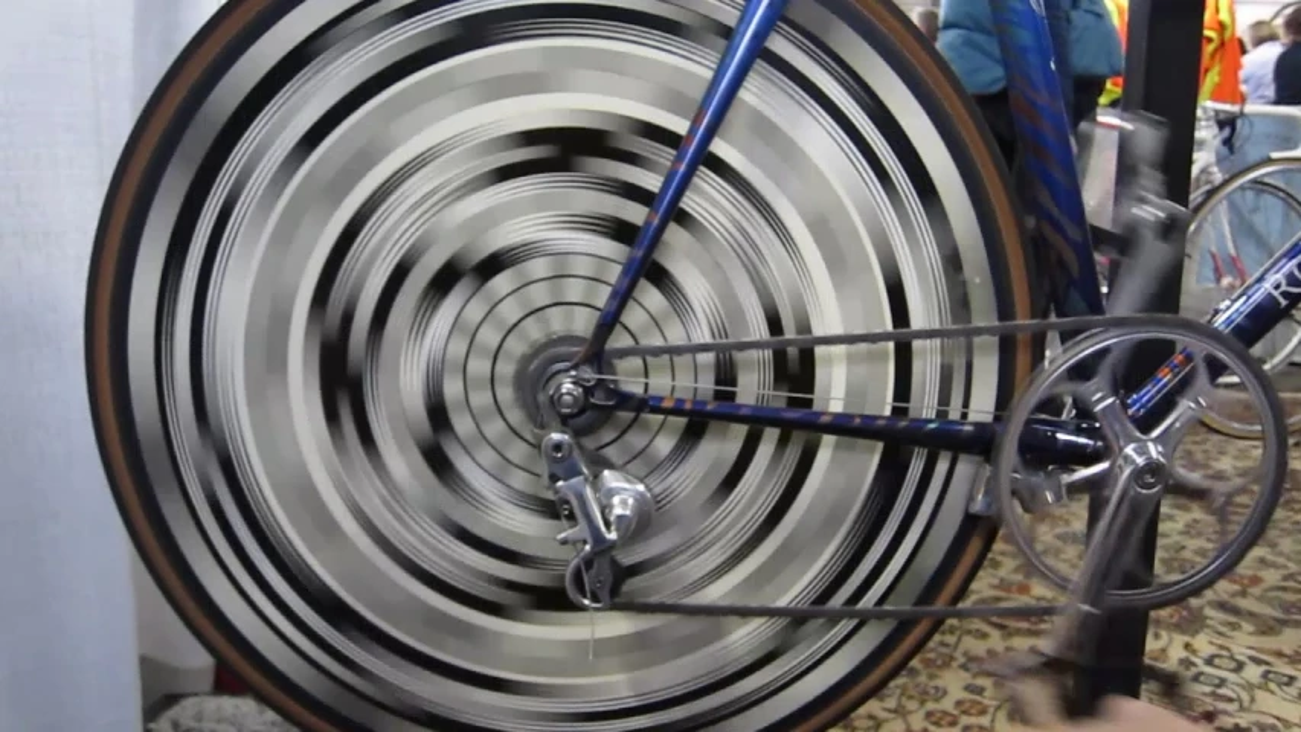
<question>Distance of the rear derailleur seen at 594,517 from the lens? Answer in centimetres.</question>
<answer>105 cm</answer>
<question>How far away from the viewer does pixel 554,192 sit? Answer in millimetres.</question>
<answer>1084 mm</answer>
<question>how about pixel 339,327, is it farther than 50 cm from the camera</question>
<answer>yes</answer>
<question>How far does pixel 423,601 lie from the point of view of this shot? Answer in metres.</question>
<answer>1.12 m</answer>
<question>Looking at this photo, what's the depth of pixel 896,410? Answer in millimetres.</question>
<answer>1111 mm</answer>
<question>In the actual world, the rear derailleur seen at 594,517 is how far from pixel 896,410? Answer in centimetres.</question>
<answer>24 cm</answer>
